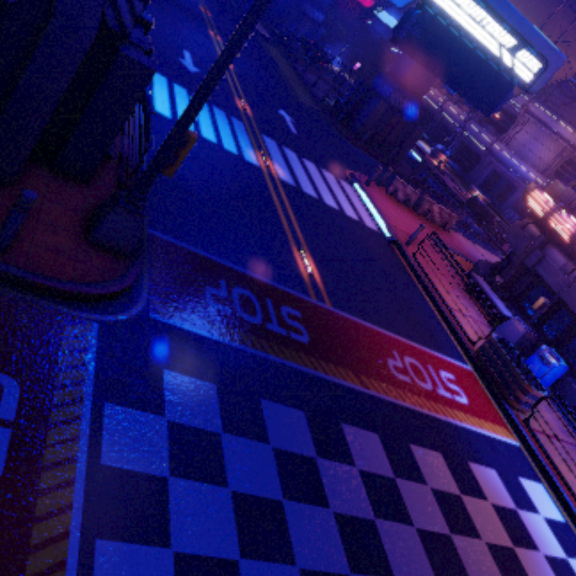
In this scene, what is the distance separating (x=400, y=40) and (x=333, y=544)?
7.78 meters

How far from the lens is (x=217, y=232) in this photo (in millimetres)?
13521

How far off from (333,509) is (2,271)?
596cm

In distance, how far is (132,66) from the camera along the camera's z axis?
9830mm

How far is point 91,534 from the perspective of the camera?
257 inches

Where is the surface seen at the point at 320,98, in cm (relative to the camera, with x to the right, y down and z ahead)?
(229, -1294, 3706)

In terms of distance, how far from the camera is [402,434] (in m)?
11.9

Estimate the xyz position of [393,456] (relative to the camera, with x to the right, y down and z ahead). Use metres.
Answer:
(2.01, 3.06, 11.15)

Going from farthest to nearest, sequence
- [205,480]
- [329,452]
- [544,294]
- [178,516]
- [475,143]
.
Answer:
[475,143] > [544,294] > [329,452] > [205,480] > [178,516]

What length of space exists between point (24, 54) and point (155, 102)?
9.47 metres

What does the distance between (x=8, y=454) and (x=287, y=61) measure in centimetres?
4080

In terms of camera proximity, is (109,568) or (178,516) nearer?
(109,568)

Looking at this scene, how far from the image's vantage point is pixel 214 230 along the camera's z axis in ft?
44.2

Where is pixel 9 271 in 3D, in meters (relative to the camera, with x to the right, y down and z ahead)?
(-3.92, -0.30, 8.21)

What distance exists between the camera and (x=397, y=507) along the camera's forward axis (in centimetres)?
1007

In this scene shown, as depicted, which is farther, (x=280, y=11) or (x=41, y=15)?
(x=280, y=11)

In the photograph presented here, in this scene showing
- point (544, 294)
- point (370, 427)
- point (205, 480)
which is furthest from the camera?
point (544, 294)

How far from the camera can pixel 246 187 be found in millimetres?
16827

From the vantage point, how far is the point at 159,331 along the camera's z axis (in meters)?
9.58

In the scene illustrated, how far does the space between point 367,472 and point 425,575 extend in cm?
172

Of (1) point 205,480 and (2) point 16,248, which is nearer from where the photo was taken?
(1) point 205,480

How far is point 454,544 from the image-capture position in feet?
33.8

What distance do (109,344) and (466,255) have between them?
22171mm
